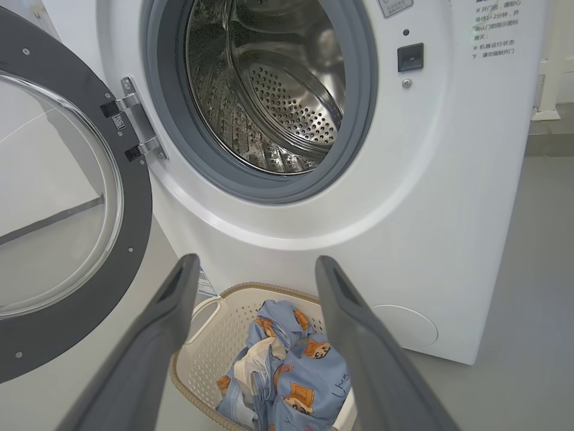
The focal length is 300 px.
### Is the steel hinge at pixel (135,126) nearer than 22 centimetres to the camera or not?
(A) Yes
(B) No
B

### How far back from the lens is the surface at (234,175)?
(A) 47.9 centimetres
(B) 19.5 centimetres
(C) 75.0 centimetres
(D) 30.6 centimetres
A

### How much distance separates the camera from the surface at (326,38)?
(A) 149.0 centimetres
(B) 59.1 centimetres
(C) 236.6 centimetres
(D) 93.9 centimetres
B

